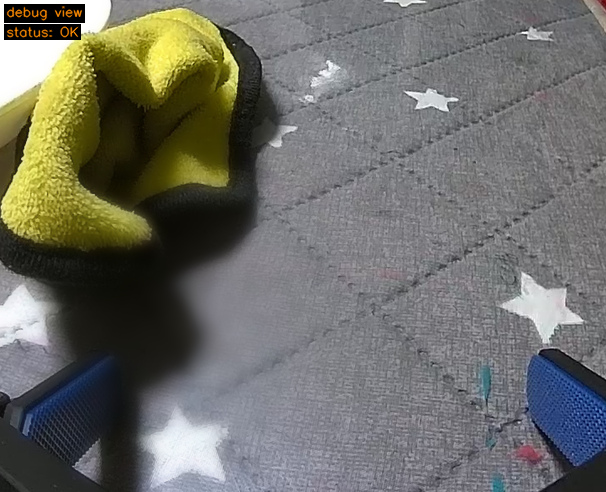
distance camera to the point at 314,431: 14.7 centimetres.
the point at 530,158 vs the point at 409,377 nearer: The point at 409,377.
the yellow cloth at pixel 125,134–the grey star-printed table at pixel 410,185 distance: 10.0 centimetres.
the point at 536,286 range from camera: 18.0 centimetres.
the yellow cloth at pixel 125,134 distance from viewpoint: 19.2 centimetres.
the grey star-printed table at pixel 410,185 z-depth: 22.0 centimetres.
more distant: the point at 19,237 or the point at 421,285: The point at 421,285.
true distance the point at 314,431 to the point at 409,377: 2.9 centimetres.
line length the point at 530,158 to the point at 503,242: 5.5 centimetres.
